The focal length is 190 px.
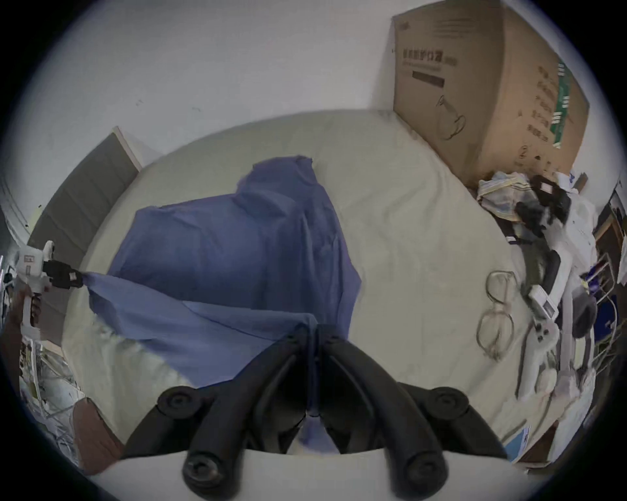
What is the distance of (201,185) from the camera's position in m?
0.42

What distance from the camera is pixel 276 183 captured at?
0.31 meters

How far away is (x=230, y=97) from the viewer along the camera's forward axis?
23.24 inches

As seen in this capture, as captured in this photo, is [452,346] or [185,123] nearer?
[452,346]

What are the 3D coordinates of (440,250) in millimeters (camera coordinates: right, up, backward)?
(195, 0, -241)

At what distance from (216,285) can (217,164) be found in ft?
1.39

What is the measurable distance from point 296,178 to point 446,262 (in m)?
0.29

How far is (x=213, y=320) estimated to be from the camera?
19.2 cm

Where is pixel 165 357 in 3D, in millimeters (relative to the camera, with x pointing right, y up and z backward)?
(-193, -139, -163)

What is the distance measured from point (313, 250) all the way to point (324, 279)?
4.5cm

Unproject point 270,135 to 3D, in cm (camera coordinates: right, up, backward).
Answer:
(-14.6, 39.5, -54.3)

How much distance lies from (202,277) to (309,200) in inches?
8.15

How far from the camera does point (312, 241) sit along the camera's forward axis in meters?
0.26

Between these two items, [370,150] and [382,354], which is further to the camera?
[370,150]

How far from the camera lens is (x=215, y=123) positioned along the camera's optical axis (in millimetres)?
690

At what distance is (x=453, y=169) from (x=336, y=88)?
602 mm

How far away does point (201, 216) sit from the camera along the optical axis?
0.32 metres

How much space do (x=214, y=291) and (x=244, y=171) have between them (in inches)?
12.70

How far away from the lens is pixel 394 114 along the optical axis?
0.60 m

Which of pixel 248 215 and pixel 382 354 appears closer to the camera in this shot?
pixel 382 354

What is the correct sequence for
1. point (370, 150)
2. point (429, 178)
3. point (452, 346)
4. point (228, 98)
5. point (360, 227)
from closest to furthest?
point (452, 346), point (360, 227), point (429, 178), point (370, 150), point (228, 98)

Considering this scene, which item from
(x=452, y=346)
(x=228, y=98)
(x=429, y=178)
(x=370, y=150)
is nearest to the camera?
(x=452, y=346)

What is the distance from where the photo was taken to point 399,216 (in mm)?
283
